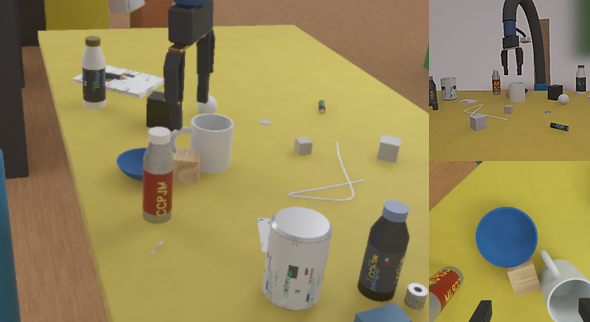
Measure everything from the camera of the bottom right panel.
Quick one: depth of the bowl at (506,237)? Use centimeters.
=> 26.7
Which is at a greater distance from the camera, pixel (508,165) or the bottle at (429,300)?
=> pixel (508,165)
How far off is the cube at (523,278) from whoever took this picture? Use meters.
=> 0.240
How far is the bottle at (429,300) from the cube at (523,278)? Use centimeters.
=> 12.4
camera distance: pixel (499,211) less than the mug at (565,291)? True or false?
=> True.
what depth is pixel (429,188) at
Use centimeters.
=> 106.6
